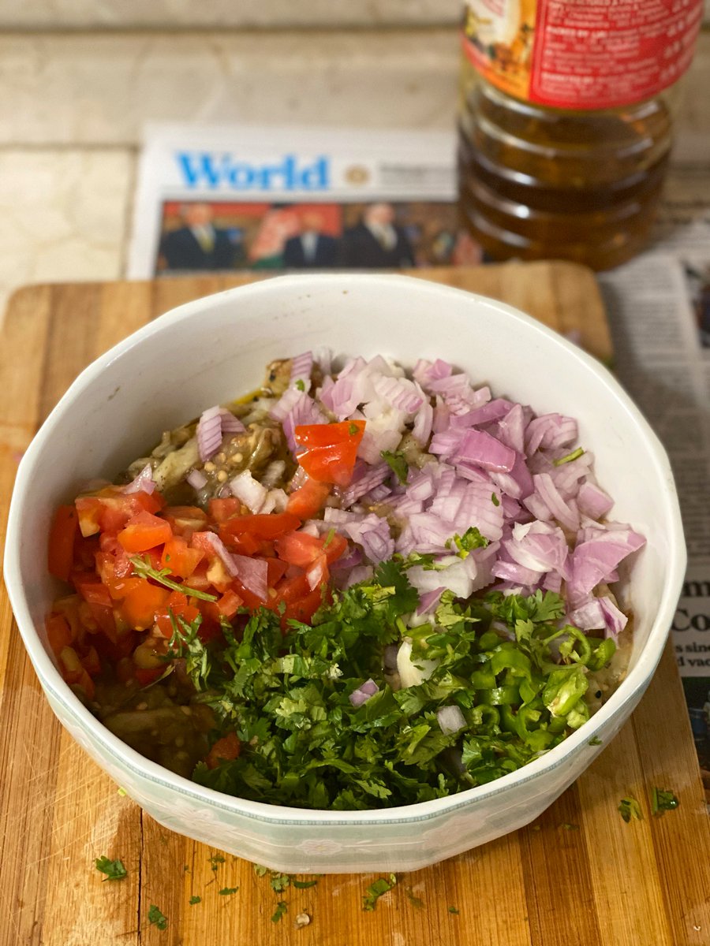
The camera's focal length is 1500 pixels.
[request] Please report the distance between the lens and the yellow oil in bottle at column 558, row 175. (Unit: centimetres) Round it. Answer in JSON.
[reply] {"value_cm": 60}
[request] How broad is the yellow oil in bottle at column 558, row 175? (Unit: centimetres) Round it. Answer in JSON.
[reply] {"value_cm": 8}
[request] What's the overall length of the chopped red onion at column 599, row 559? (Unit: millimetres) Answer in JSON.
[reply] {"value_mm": 27}
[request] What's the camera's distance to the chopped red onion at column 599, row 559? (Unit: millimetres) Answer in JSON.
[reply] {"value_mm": 465}
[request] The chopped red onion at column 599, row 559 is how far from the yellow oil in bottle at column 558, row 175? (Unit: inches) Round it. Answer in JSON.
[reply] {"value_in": 8}
